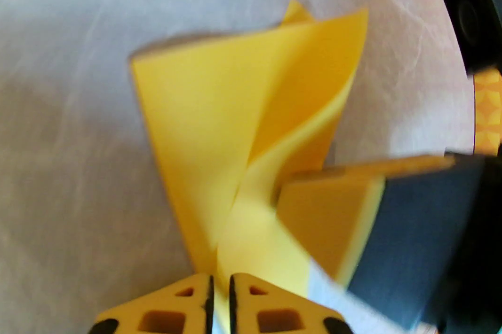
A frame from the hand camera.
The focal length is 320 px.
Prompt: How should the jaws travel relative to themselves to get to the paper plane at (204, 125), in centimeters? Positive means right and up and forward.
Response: [0.4, 4.0, 2.2]

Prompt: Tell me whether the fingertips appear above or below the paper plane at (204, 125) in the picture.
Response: below

